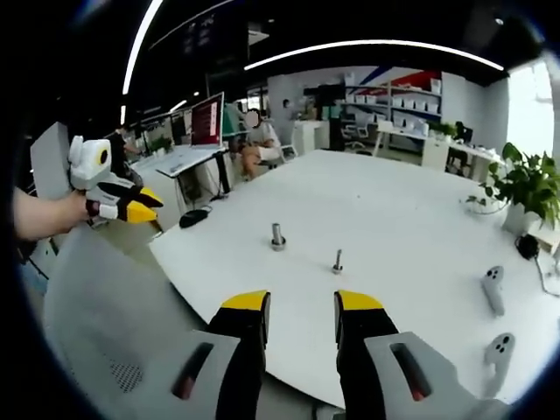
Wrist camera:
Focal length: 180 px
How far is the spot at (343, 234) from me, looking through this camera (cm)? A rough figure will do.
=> 46
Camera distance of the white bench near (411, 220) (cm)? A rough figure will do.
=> 48
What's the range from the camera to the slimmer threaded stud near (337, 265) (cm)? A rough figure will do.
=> 35
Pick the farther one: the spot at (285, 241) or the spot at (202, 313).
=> spot at (285, 241)
